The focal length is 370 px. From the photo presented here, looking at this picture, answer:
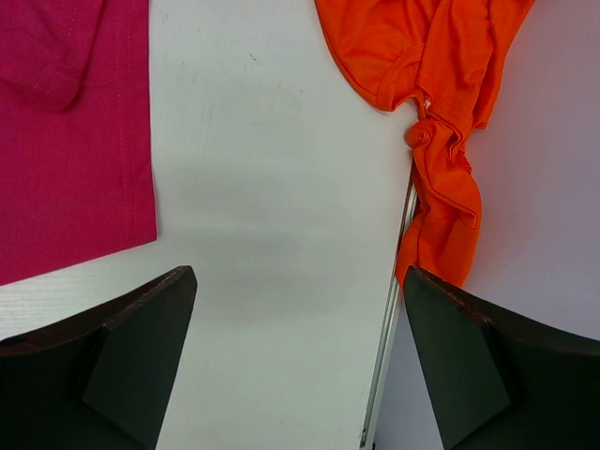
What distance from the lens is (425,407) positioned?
0.406m

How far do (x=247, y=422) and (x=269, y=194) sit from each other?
203 millimetres

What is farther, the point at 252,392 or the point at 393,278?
the point at 393,278

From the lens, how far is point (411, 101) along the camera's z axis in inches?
13.98

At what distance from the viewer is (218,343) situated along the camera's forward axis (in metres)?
0.302

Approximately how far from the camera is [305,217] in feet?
1.055

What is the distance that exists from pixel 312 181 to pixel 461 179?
13.8cm

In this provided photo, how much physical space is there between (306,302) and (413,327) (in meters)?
0.206

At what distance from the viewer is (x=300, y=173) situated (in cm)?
31.4

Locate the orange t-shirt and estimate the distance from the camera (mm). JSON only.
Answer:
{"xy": [422, 56], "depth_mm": 344}

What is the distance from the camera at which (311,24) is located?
0.981ft

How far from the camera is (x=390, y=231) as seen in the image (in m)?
0.369

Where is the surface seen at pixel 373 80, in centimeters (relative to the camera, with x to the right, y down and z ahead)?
(6.8, -12.6, 32.4)

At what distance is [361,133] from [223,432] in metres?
0.290

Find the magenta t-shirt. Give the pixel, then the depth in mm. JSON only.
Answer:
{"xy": [66, 141], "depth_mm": 229}

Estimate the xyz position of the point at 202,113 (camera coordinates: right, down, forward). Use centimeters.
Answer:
(-6.9, -8.0, 27.0)

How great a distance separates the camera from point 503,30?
0.338 m

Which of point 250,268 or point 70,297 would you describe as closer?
point 70,297
